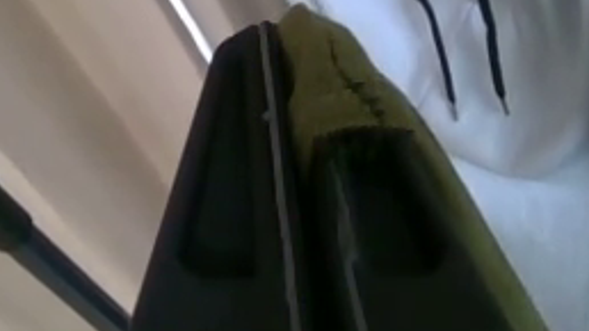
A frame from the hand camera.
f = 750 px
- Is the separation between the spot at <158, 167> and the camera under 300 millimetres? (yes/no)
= no
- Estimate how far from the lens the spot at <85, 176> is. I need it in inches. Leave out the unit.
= 28.0
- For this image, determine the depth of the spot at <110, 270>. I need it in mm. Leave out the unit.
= 825
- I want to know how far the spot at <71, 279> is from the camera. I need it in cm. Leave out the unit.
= 44.0
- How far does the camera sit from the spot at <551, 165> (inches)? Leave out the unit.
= 18.7
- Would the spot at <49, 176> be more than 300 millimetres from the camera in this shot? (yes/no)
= yes
